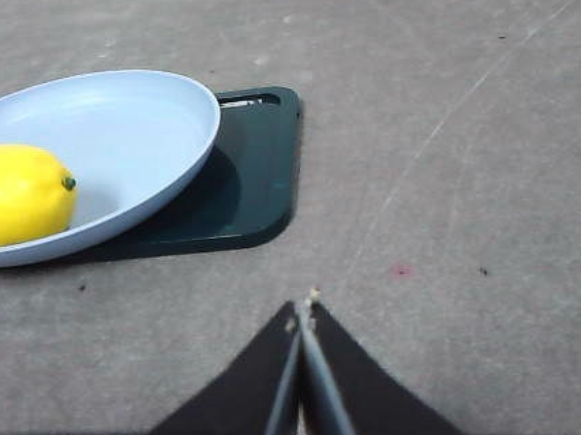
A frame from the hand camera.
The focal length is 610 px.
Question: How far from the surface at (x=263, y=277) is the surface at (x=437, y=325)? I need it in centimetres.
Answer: roughly 8.7 centimetres

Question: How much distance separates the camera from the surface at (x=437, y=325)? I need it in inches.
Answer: roughly 10.3 inches

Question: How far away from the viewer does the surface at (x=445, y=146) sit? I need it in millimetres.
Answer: roughly 363 millimetres

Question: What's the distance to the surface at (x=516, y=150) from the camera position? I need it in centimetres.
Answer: roughly 34.9 centimetres

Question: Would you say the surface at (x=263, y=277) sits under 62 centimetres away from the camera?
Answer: yes

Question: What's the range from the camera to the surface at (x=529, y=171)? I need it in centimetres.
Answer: roughly 33.2 centimetres

